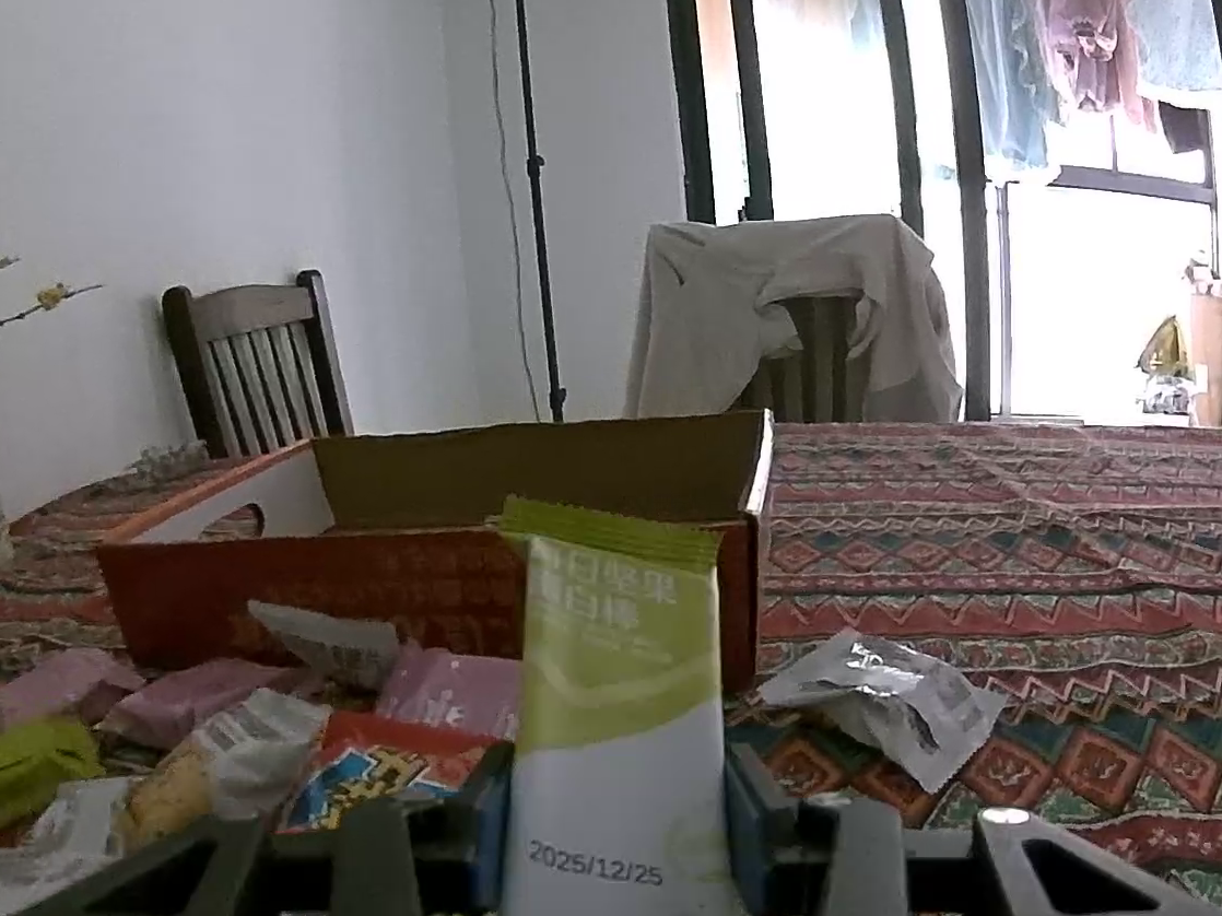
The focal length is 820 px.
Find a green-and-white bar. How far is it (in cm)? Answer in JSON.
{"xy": [620, 712], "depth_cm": 12.1}
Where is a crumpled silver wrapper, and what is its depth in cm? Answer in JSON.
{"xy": [882, 695], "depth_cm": 26.7}
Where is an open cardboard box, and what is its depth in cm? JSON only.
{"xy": [445, 570], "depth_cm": 31.3}
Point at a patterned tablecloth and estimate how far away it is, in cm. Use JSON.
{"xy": [1112, 657], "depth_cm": 30.6}
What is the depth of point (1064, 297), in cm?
314.6
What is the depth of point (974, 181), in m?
1.813
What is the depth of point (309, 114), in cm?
126.4
